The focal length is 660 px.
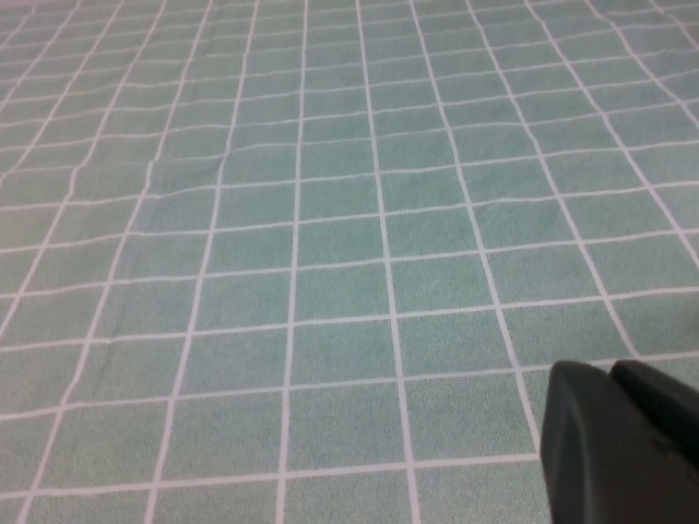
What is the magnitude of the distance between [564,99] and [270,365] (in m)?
0.258

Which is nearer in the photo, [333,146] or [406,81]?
[333,146]

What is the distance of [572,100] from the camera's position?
40.9 centimetres

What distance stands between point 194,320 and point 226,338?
0.021 m

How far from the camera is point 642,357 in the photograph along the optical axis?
0.261 meters

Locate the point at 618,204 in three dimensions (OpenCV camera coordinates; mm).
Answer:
(136, -33, 331)

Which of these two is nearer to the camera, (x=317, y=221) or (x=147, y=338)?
(x=147, y=338)

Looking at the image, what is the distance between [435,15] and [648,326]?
34.5 centimetres

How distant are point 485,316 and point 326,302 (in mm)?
72

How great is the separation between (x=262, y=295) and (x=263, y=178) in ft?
0.320

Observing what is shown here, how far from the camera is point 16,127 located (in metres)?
0.463

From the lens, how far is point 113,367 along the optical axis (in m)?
0.287

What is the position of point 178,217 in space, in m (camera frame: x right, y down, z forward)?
(-0.092, -0.029, 0.364)

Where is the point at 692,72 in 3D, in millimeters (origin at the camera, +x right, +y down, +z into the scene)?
(219, -125, 420)

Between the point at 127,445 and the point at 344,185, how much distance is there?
0.599ft

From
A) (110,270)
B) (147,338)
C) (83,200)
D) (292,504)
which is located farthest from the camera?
(83,200)

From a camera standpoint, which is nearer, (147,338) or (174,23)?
(147,338)

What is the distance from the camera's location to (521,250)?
315 millimetres

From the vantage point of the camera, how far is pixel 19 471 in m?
0.253

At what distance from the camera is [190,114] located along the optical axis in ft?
1.477

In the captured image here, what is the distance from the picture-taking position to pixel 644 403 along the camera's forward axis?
0.308 feet

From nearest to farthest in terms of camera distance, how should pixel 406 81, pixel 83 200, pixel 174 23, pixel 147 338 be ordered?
pixel 147 338 < pixel 83 200 < pixel 406 81 < pixel 174 23

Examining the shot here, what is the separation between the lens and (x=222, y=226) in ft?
1.160
